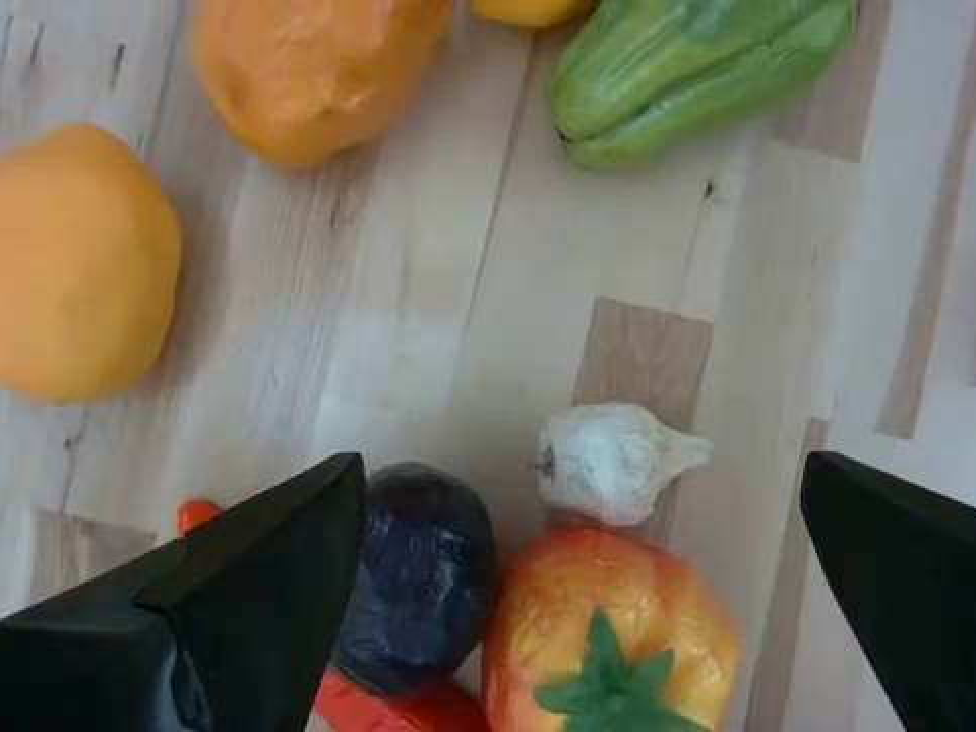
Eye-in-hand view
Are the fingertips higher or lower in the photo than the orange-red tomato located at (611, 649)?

Higher.

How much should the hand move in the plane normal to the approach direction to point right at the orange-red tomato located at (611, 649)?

Right by 0.013 metres and down by 0.076 metres.

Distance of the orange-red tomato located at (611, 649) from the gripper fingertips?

0.090 metres.

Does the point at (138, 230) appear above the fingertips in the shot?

Yes.

